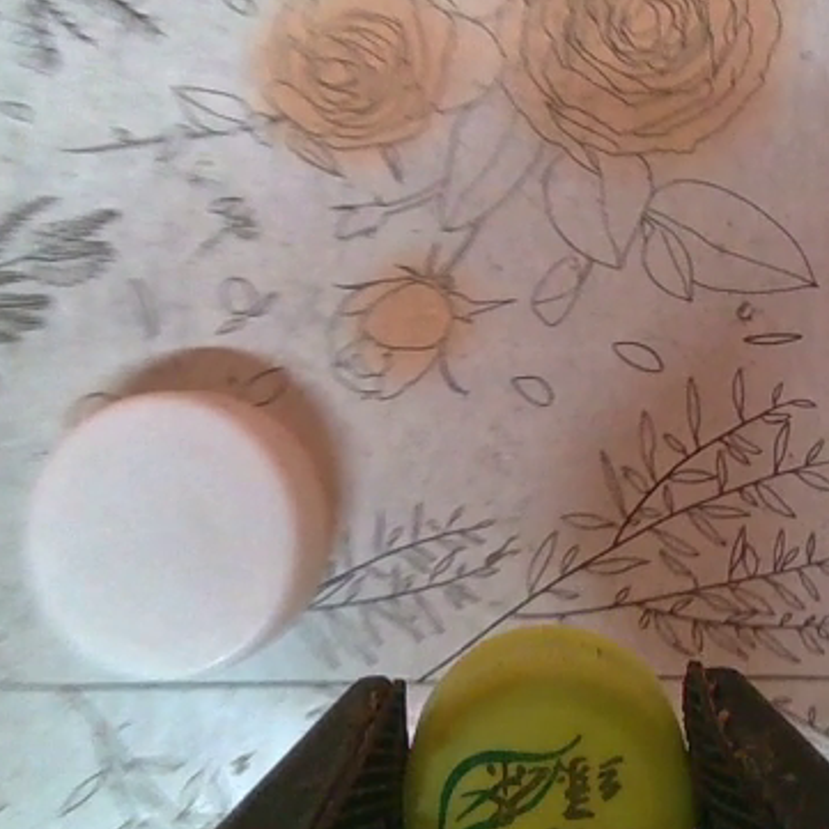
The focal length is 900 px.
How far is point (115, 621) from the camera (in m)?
0.12
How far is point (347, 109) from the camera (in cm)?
13.0
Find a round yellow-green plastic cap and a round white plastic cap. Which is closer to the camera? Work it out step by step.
Round yellow-green plastic cap: at (547, 788), depth ≈ 8.3 cm
Round white plastic cap: at (171, 529), depth ≈ 12.0 cm
Depths: 8.3 < 12.0
Answer: round yellow-green plastic cap
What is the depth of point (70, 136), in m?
0.13
